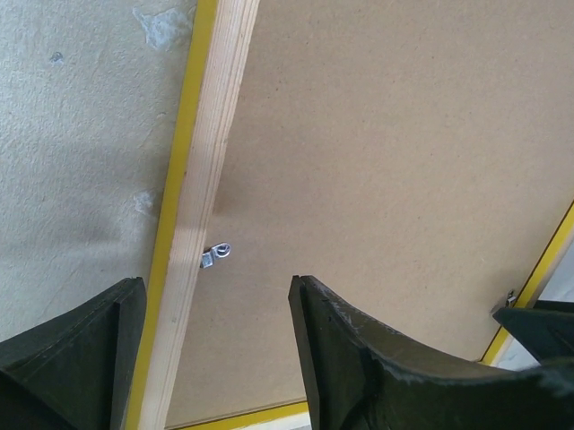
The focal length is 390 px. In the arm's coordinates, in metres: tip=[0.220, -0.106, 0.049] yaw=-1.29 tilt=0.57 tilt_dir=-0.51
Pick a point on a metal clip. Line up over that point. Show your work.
Metal clip: at (219, 251)
Spot straight below the gripper: (197, 252)
Gap right in the image ≈ 0.014 m
Gap up in the image ≈ -0.007 m
Image right, in the arm's axes = (cos(yaw), sin(yaw)) = (cos(-1.29), sin(-1.29)) = (0.277, -0.961)
Image up, in the arm's axes = (-sin(yaw), cos(yaw)) = (0.961, 0.277)
Move = gap right * image right + gap up * image up = 0.014 * (0.277, -0.961) + (-0.007) * (0.961, 0.277) = (-0.003, -0.015) m
Goal = tip + move = (0.220, -0.106) + (-0.003, -0.015) = (0.217, -0.121) m
Distance to move = sqrt((-0.003)^2 + (-0.015)^2) = 0.015 m
Lined up to begin with (within 0.02 m)? 0.015 < 0.02, so yes
